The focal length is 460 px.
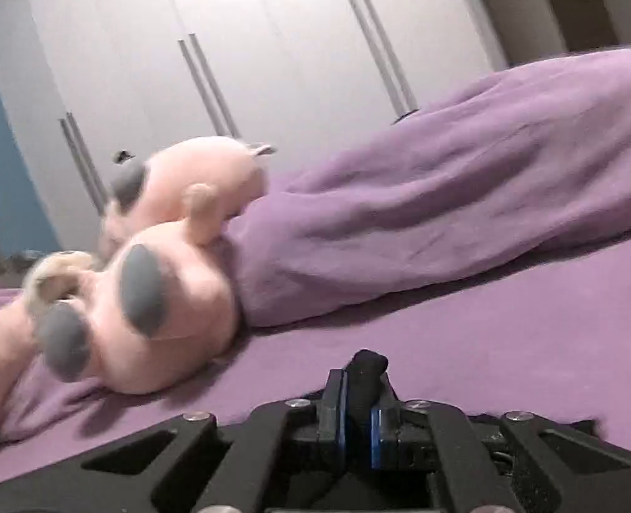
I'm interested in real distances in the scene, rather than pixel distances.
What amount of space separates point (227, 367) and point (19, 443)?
1.545 feet

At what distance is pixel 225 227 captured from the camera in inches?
26.71

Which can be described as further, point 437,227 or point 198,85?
point 198,85

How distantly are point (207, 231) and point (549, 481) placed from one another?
1.946ft

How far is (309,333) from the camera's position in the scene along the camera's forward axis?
54.7cm

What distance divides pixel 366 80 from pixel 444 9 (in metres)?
0.487

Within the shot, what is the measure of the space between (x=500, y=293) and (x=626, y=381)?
0.183 metres

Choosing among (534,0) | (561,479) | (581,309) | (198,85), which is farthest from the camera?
(534,0)

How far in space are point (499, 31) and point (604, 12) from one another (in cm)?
96.9

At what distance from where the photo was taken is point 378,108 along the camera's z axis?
196.9 cm

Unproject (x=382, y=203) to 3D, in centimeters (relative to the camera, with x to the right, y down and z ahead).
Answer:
(7.2, -5.8, 49.9)

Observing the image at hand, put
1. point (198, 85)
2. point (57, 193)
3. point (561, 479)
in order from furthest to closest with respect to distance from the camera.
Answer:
point (57, 193) → point (198, 85) → point (561, 479)

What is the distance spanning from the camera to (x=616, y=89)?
0.396m

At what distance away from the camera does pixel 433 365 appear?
1.194ft

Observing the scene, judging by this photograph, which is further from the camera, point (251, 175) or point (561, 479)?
point (251, 175)

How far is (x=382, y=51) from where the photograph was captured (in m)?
1.884

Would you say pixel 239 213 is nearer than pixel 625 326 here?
No

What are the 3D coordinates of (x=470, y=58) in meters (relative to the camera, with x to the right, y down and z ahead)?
(0.667, -0.884, 1.831)

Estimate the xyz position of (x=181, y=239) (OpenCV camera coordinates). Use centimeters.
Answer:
(-18.8, -2.5, 62.9)

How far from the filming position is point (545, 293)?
0.370 metres

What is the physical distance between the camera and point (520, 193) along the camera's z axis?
0.428m

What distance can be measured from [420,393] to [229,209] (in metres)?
0.436

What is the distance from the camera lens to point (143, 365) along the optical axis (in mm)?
569
